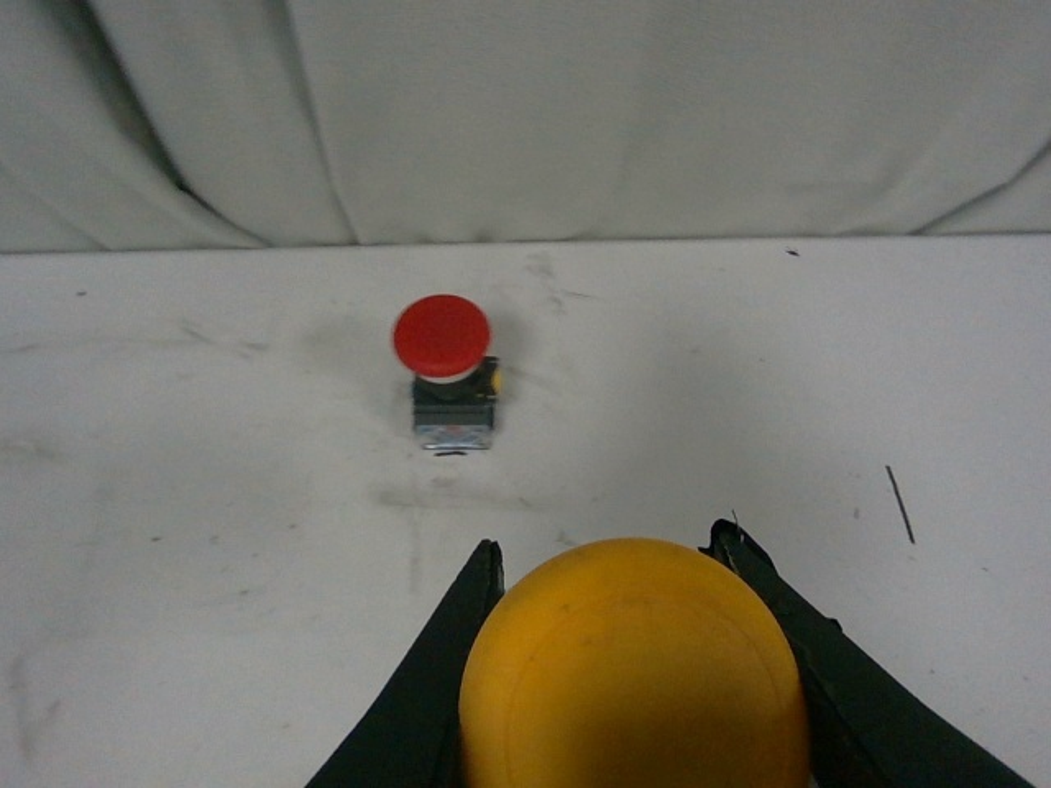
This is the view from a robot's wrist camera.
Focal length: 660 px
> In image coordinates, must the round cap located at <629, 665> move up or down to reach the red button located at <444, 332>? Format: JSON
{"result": "up"}
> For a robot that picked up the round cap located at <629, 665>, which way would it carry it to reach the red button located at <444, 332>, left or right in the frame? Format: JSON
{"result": "left"}
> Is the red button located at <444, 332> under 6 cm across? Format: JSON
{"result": true}
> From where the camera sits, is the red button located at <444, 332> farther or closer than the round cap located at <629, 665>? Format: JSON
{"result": "farther"}
